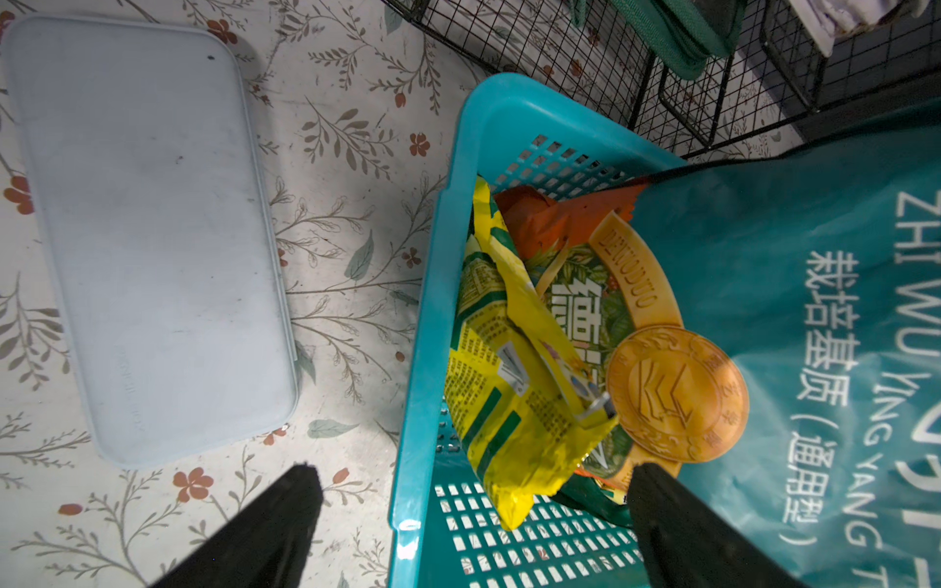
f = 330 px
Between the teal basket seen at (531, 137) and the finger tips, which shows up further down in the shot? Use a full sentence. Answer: In the shot, the finger tips appear further down.
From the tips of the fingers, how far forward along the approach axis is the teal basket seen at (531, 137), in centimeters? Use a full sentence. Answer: Depth-wise, along the approach, the teal basket lies in front of the fingers by 13.8 cm.
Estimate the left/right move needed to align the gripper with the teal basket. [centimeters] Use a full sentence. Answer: To line the gripper up with the teal basket, it needs to move 3.5 cm right.
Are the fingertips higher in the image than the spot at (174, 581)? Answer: Yes.
